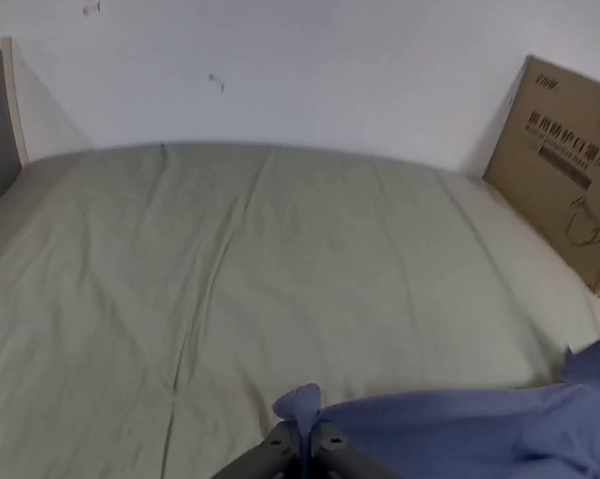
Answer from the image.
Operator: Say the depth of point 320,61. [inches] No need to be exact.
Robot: 30
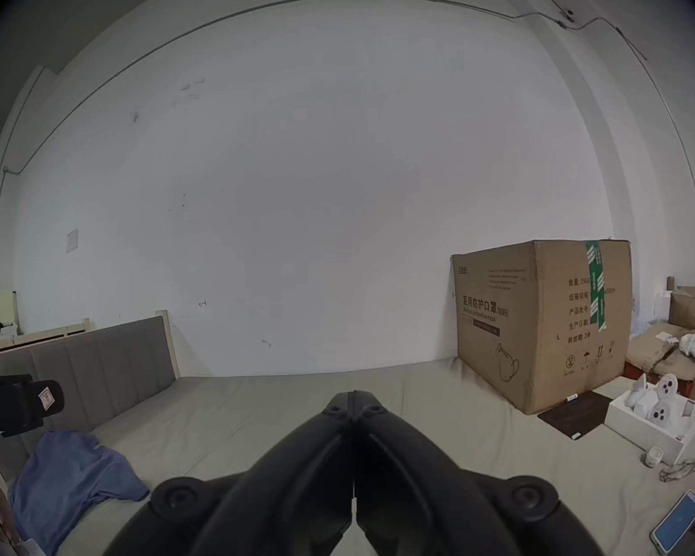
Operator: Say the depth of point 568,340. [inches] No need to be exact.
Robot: 20
